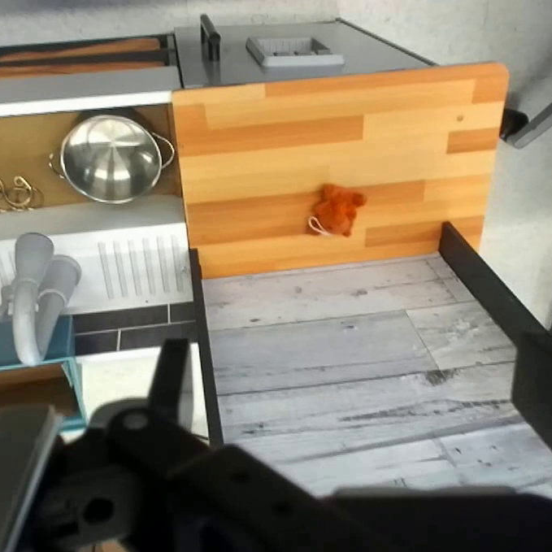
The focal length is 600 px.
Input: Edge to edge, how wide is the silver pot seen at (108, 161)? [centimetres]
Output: Roughly 11.7 centimetres.
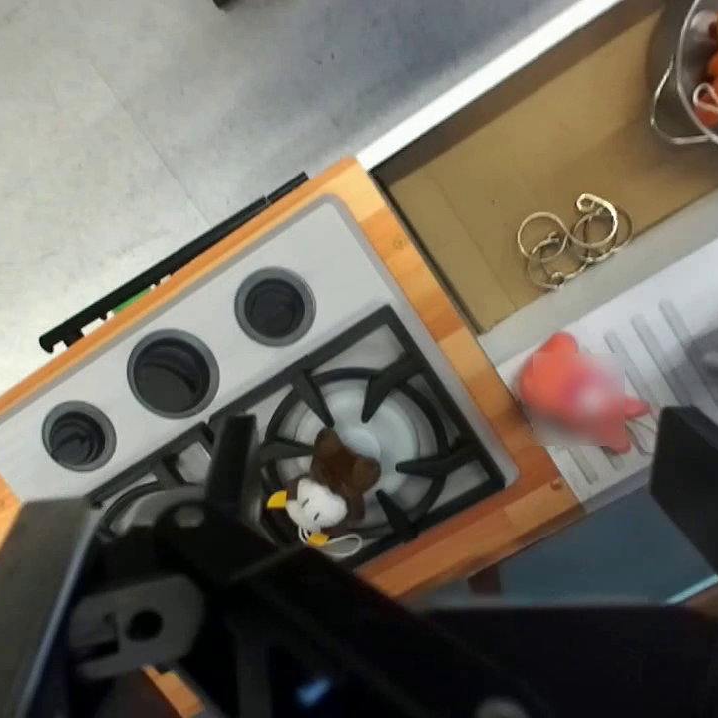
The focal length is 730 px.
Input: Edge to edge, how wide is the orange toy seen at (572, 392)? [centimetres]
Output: Roughly 4.2 centimetres.
